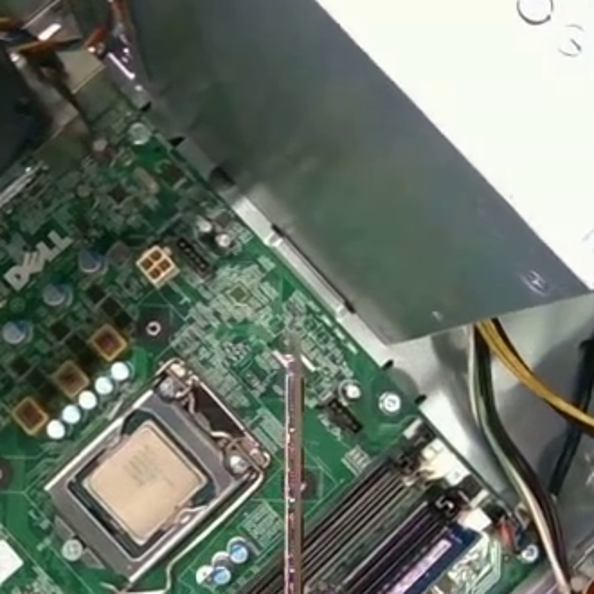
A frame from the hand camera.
Which way does the processor socket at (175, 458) travel if it's shoved inward, toward the photo's middle, left or right?
A) left
B) right
B
Suppose the processor socket gets flicked horizontally so it leaves the picture as soon as possible. Does it go left or right?
A) left
B) right
A
